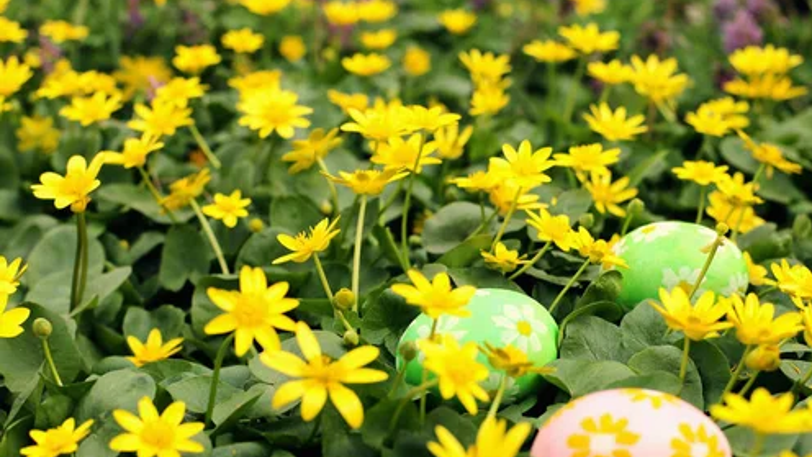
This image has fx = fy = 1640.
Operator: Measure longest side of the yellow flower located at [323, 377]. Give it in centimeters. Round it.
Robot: 4 centimeters
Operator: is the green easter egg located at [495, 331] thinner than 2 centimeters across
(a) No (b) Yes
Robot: a
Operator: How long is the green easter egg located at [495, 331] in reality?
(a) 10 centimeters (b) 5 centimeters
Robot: b
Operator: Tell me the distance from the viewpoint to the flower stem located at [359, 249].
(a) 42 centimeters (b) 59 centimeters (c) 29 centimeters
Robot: b
